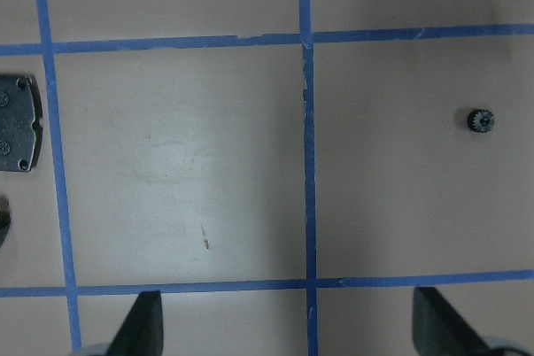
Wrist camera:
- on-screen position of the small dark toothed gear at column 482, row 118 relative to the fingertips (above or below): Above.
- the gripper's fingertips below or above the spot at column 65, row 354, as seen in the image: Above.
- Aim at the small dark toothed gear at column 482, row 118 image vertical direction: Up.
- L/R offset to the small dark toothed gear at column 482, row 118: Right 20 centimetres.
